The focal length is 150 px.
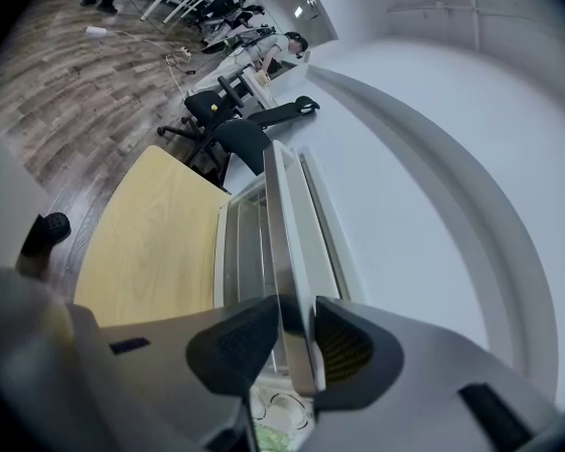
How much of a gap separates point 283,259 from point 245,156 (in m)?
0.80

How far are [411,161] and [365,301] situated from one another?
2.387ft

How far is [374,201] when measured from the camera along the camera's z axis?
0.56m

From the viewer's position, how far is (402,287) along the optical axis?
1.278ft

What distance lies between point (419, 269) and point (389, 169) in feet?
1.47

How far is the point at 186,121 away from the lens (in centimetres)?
125.9

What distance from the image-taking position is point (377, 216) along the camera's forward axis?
0.53m

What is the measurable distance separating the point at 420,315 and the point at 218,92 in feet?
7.41

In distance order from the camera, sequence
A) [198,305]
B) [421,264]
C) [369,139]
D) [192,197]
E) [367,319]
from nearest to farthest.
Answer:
[367,319] → [198,305] → [192,197] → [421,264] → [369,139]

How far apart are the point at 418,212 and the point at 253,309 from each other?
0.64 metres

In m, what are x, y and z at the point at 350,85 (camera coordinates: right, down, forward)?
(0.523, -1.145, 0.882)

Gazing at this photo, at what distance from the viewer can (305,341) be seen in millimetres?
95

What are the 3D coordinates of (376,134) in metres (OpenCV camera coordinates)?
(0.513, -0.516, 0.677)

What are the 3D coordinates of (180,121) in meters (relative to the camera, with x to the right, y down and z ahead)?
(-1.043, -1.032, 1.216)

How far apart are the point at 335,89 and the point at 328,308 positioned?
1.78 m

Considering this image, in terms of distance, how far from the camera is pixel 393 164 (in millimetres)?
563

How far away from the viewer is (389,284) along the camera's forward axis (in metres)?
0.42

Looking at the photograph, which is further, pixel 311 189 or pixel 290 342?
pixel 311 189

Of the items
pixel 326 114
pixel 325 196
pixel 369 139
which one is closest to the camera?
pixel 325 196

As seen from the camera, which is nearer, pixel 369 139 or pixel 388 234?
pixel 388 234

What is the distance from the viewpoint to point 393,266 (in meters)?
0.43

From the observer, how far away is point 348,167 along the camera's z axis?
69.6 cm

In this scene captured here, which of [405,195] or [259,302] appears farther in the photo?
[405,195]
